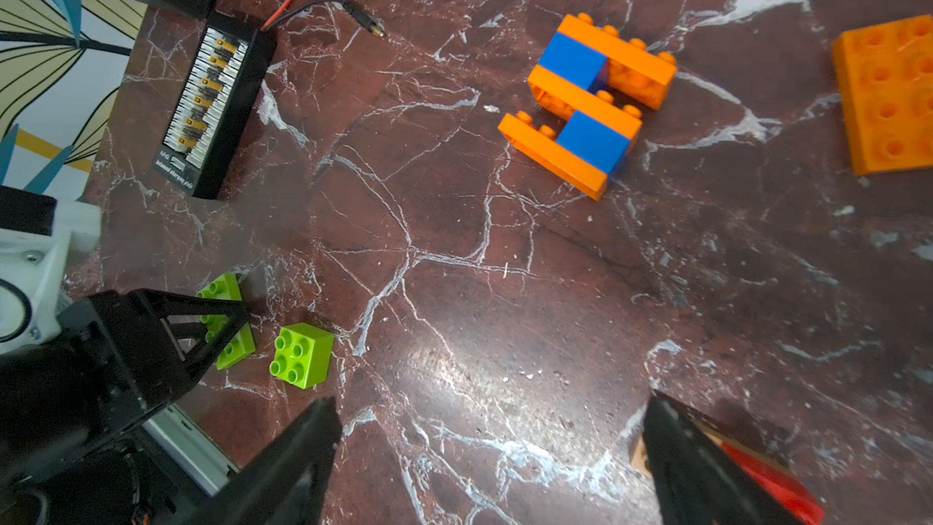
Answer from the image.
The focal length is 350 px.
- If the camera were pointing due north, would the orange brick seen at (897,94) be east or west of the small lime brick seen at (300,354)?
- East.
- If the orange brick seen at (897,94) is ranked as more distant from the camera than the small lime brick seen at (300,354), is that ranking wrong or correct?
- Wrong.
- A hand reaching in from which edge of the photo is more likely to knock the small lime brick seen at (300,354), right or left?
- Left.
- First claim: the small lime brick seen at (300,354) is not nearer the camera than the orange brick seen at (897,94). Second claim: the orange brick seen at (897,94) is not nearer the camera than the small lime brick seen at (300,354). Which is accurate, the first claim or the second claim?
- The first claim.
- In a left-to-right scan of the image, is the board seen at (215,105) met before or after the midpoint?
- Before.
